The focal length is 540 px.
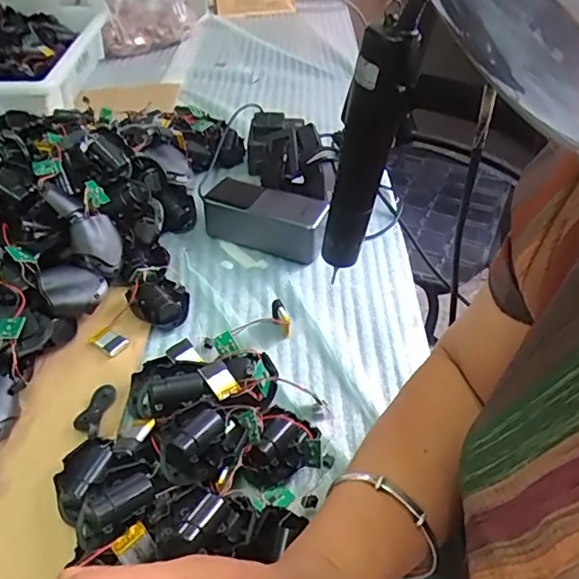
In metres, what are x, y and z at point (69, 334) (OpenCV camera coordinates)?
(-0.198, 0.041, 0.489)

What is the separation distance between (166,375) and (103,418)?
2.44 inches

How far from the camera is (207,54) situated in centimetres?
94.4

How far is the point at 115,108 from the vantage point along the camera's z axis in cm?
78.6

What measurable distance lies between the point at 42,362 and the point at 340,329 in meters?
0.264

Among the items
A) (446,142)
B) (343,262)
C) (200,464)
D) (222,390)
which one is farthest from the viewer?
(446,142)

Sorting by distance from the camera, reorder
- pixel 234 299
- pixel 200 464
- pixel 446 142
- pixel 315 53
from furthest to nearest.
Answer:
pixel 446 142, pixel 315 53, pixel 234 299, pixel 200 464

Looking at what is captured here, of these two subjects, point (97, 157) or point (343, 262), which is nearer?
point (343, 262)

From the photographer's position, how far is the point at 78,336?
49.0 centimetres

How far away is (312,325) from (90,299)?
20.6 cm

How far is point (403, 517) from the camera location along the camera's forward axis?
291 mm

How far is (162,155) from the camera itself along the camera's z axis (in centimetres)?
61.4

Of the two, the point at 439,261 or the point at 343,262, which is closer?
the point at 343,262

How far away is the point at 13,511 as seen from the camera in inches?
14.74

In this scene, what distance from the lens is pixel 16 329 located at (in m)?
0.432

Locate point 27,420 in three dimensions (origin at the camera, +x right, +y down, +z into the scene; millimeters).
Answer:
(-206, 103, 428)

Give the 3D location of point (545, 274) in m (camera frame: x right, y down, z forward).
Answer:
(0.128, -0.007, 0.271)

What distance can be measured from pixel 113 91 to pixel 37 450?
2.044ft

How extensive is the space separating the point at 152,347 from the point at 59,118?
0.362 meters

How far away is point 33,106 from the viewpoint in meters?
0.776

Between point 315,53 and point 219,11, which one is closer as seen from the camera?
point 315,53

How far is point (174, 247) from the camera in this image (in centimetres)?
58.8

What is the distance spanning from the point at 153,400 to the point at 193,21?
33.83 inches
